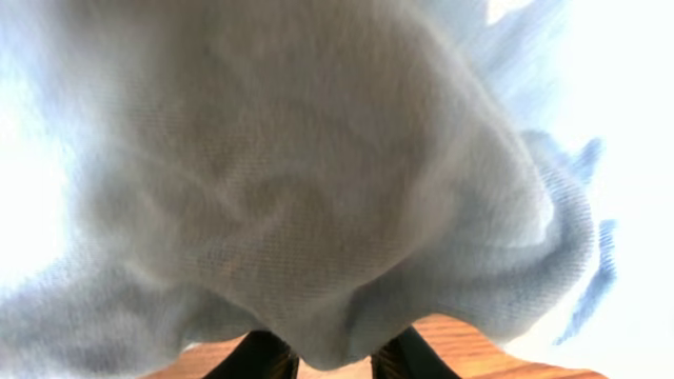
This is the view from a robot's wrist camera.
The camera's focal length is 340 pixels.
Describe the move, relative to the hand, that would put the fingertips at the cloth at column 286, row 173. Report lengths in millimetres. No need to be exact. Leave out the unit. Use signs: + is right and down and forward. (-11, -40, 3)
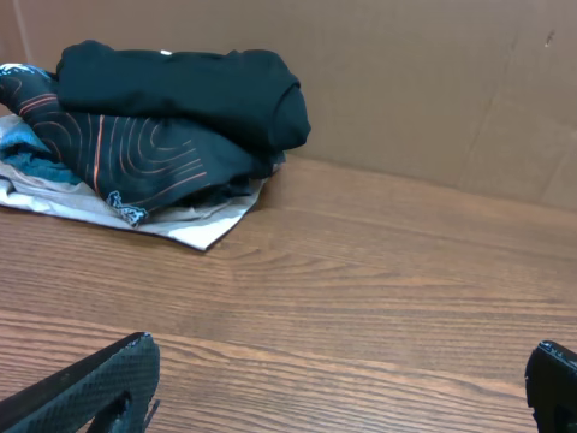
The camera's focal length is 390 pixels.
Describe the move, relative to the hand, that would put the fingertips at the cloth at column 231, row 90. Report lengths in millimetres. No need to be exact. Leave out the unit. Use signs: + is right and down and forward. (-113, -15, 330)
